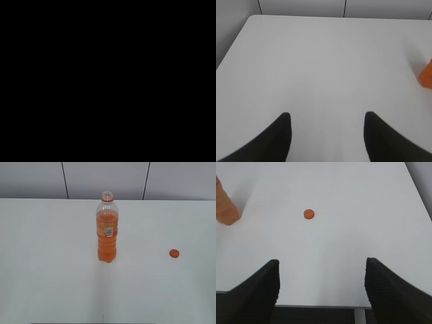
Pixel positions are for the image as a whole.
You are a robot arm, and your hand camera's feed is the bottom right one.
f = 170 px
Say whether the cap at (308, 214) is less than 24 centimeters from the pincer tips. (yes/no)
No.
